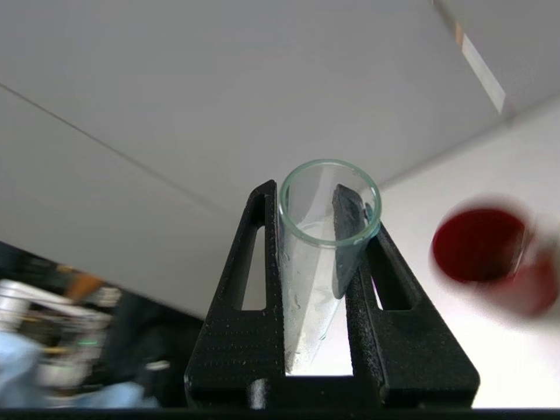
What's the extra depth of the point at (426, 166) beyond the point at (515, 196), in centimeters?

10

What's the extra depth of the point at (25, 186) beyond the point at (384, 380), in centimeters?

54

What's the extra depth of the point at (139, 104) beyond the point at (540, 315), in centimeters?

13

So how far away from us is the point at (362, 133) in this picture, in centimeters?

47

Distance between the point at (139, 104) and the point at (515, 196) please
Report lengths in centimeters.

44

Q: distance between the point at (362, 133) and the point at (25, 186), in centimeters?

54

